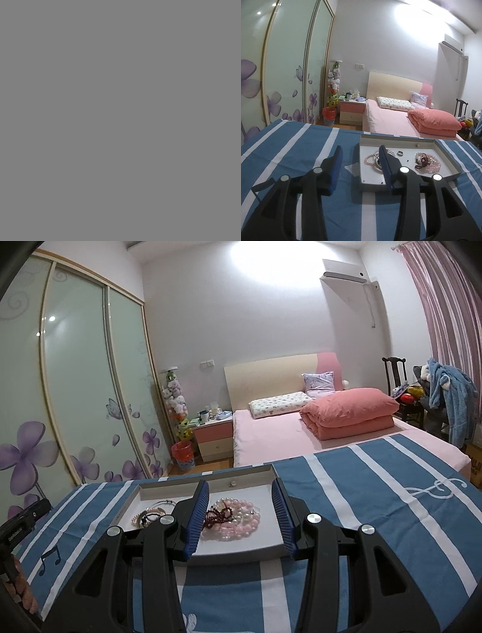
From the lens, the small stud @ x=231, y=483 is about 15 inches away.
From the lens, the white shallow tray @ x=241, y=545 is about 9 inches away.
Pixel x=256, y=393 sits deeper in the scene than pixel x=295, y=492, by 74 inches.
